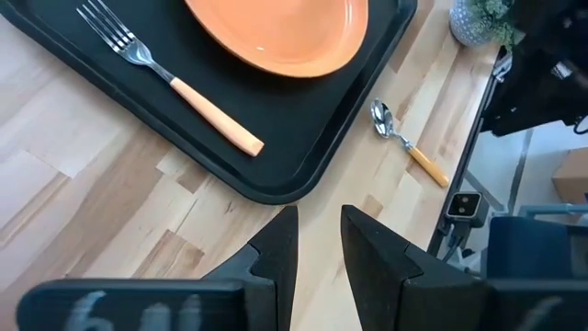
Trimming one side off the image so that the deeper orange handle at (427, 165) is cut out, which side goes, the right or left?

right

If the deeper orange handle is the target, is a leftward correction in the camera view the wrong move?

yes

